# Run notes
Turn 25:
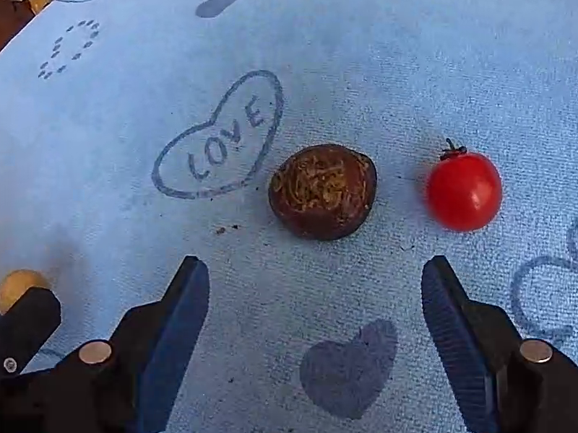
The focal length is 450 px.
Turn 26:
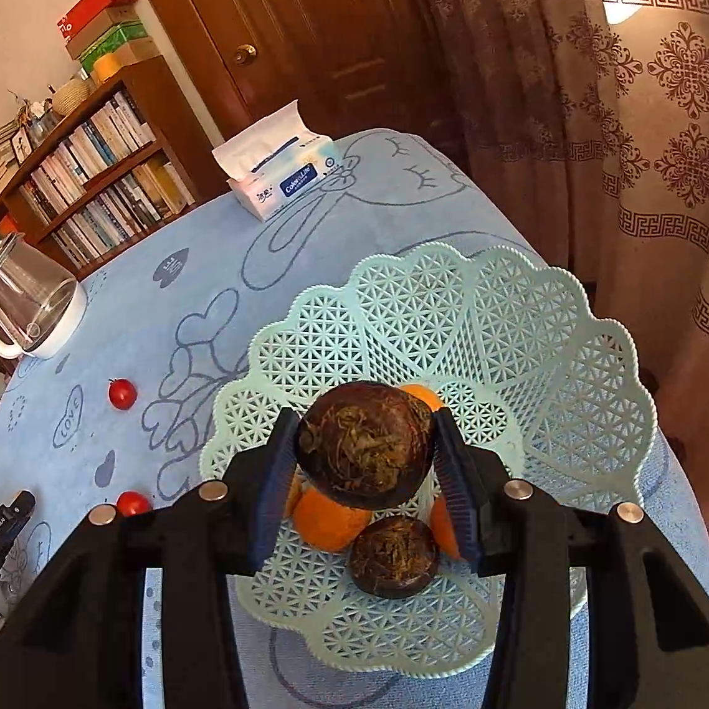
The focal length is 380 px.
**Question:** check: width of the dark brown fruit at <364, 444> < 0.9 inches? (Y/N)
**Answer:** N

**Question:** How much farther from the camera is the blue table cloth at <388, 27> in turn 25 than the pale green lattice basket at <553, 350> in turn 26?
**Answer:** 2.3 inches

